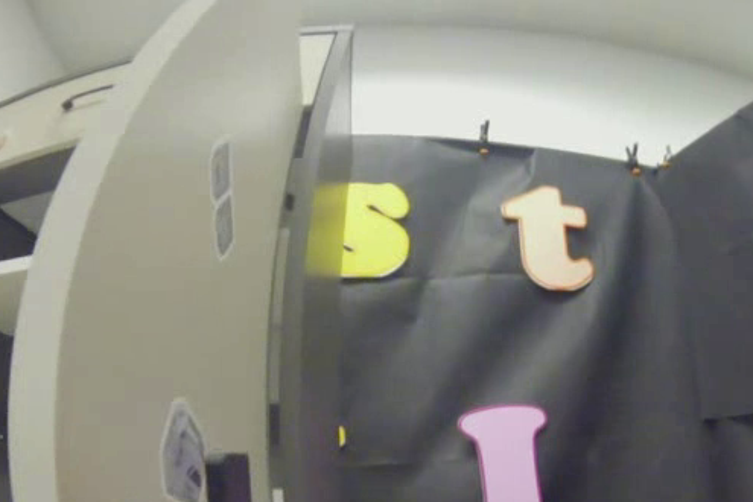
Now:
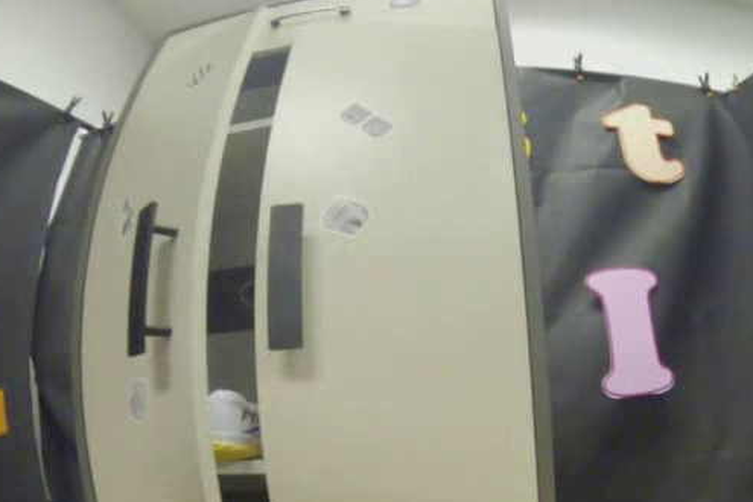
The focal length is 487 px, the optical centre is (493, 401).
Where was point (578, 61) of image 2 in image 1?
[485, 130]
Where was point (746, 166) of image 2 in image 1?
[669, 262]
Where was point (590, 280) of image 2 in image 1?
[465, 421]
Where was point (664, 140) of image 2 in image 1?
[573, 233]
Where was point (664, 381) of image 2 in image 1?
out of view
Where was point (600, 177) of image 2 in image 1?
[490, 284]
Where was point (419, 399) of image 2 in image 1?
out of view
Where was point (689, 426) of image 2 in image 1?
out of view
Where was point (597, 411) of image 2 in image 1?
out of view
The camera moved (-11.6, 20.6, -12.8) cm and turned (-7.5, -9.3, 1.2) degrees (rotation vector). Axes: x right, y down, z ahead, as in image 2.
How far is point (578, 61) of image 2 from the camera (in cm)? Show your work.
In image 1: (485, 130)
Lens distortion: too large to triangulate
Estimated depth ≈ 100.9 cm
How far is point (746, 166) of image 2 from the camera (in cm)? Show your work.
In image 1: (669, 262)
Lens distortion: too large to triangulate
Estimated depth ≈ 99.8 cm
